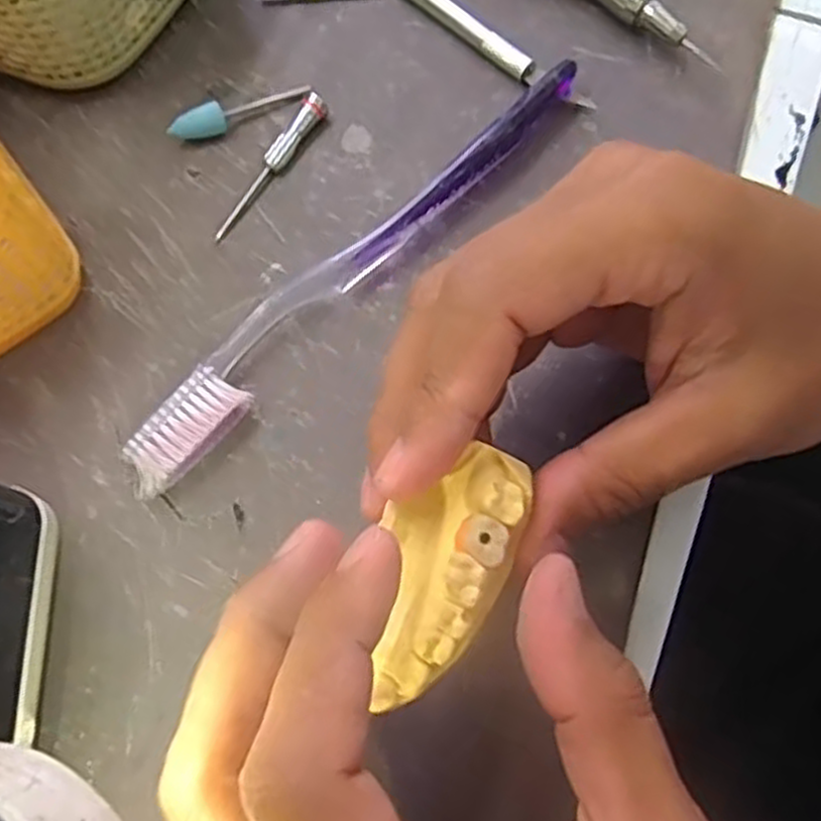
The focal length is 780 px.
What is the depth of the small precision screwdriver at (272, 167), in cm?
25.7
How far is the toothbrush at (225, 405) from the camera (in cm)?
24.1
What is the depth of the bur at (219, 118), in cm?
26.6
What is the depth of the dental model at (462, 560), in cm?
16.0
